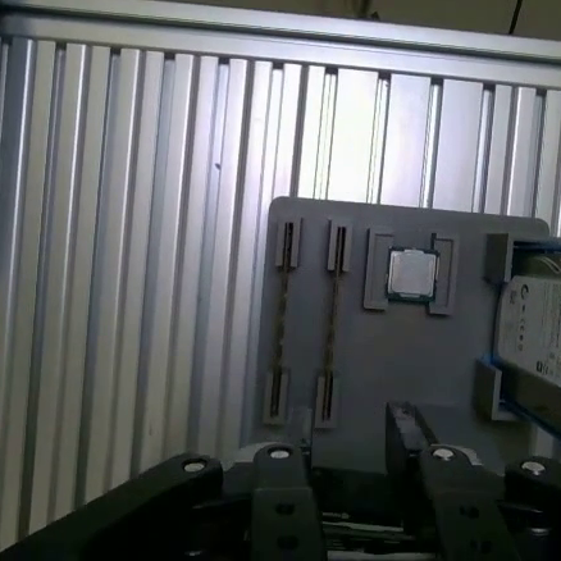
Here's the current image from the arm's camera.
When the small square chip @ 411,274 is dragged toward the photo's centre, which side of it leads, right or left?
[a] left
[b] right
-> a
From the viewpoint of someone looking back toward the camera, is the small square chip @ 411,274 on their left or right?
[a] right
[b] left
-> b
